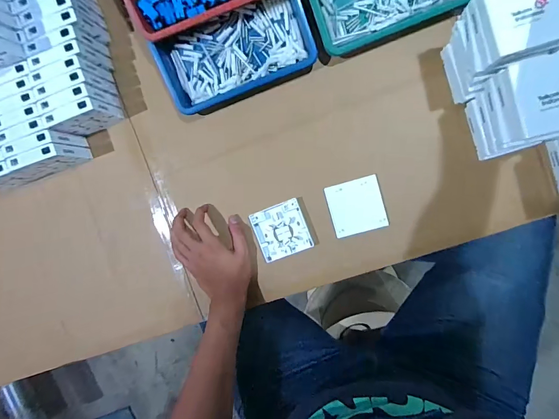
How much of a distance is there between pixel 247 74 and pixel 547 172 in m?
0.49

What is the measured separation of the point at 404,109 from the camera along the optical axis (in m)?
0.55

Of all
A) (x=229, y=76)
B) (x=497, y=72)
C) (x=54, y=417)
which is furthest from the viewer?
(x=54, y=417)

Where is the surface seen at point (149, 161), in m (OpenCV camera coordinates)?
(-0.227, -0.085, 0.590)

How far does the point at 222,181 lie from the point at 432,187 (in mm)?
356

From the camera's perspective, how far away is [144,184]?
60.6 cm

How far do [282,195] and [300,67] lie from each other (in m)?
0.22

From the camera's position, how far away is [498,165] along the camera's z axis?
0.52 meters

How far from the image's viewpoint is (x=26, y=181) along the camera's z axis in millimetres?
624

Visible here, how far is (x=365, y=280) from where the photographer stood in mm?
967

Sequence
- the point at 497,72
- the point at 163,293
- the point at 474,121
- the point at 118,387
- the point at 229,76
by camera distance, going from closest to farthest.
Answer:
the point at 497,72
the point at 474,121
the point at 229,76
the point at 163,293
the point at 118,387

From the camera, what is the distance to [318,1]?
50.1cm

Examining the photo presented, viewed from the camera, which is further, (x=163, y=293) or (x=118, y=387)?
(x=118, y=387)

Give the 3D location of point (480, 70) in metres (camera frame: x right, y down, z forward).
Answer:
(0.254, -0.176, 0.416)

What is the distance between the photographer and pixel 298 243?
56.5 centimetres

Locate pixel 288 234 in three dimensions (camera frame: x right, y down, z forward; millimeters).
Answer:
(16, 43, 569)

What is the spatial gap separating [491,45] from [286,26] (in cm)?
29.1

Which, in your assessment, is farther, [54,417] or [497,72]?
[54,417]

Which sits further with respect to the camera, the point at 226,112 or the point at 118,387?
the point at 118,387

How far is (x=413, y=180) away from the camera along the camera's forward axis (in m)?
0.56

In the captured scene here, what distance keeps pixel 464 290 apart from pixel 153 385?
1.43 meters

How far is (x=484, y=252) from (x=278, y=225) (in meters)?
0.34

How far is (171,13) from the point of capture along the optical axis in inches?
19.70
